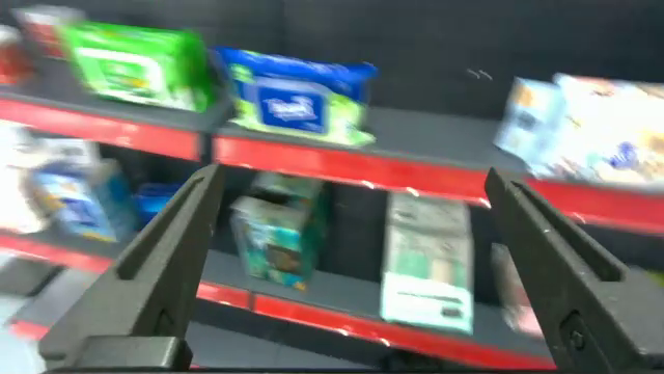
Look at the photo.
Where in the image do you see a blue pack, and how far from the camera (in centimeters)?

x=296, y=99, 42.5 cm

